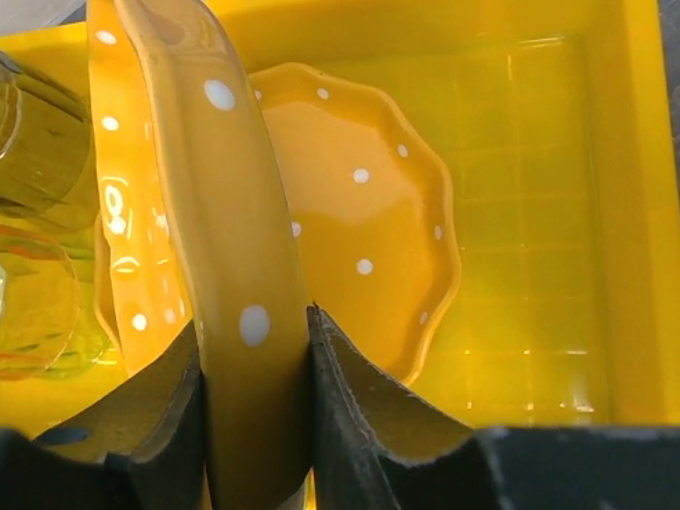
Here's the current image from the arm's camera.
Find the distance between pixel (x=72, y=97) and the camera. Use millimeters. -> 315 mm
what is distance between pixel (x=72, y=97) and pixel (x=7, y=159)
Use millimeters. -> 59 mm
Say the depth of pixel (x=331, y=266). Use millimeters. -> 312 mm
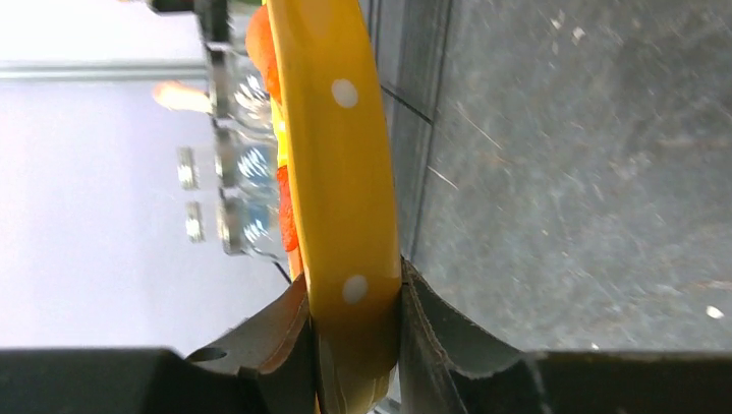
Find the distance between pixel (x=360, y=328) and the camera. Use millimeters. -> 108 mm
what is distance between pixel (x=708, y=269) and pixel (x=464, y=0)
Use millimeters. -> 323 mm
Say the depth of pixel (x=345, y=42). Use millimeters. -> 105 mm
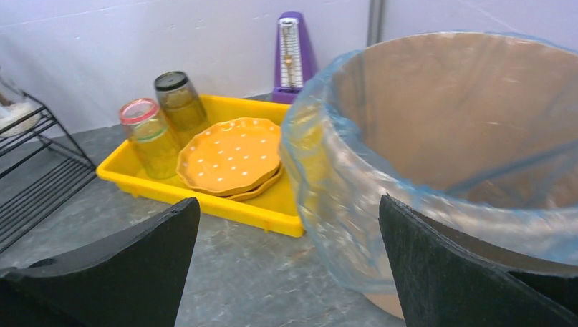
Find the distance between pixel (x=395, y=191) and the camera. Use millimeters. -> 182 mm
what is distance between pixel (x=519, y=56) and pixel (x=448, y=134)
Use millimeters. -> 110 mm
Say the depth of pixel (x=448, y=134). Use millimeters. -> 380 mm
